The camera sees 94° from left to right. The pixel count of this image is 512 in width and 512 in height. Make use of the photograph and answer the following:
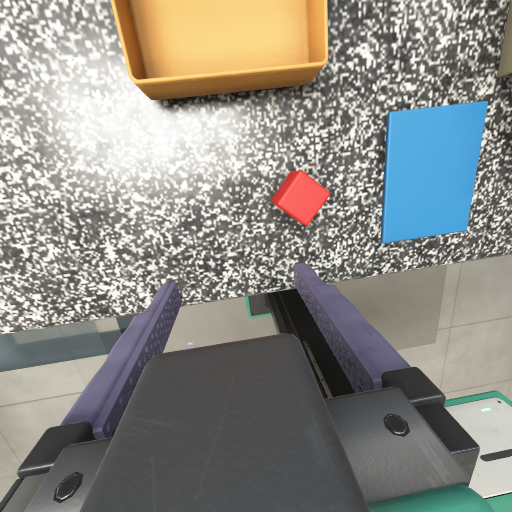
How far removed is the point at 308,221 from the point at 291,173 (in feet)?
0.223

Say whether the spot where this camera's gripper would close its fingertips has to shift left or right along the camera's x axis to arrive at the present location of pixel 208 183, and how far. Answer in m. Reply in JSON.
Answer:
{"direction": "left", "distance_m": 0.051}

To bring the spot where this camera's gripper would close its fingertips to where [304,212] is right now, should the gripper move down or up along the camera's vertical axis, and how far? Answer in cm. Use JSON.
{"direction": "up", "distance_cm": 7.3}

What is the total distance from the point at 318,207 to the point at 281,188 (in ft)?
0.182

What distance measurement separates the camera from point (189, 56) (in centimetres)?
27.0

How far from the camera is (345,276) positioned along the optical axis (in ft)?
1.257

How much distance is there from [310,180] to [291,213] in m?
0.044

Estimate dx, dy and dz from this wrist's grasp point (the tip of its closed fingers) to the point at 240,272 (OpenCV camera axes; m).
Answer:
(-0.011, 0.006, 0.195)

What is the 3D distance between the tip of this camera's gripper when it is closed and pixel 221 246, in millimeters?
186

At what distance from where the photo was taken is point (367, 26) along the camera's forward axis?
282 mm

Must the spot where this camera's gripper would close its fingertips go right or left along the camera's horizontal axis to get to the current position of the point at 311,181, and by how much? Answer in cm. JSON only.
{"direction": "right", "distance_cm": 7.9}

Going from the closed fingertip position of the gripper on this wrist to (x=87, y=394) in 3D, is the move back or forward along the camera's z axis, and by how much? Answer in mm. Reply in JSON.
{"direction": "back", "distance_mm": 88}

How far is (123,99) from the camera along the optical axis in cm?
27.9

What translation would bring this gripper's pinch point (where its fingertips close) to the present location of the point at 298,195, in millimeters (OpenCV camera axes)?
(64, -93, 118)

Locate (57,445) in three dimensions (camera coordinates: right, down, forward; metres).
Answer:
(-0.052, 0.050, 0.062)

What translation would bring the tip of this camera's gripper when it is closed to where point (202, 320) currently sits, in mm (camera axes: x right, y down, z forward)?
(-300, 358, 1216)

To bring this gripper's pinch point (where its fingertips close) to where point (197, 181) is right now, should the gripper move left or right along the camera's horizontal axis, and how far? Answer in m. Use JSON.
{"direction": "left", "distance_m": 0.065}

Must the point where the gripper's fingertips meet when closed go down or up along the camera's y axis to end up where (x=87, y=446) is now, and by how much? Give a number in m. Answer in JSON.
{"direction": "down", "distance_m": 0.023}

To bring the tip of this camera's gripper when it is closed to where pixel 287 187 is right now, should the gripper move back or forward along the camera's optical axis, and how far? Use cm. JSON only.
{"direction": "forward", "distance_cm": 11.8}

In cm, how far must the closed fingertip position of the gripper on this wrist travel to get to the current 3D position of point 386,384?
11.1
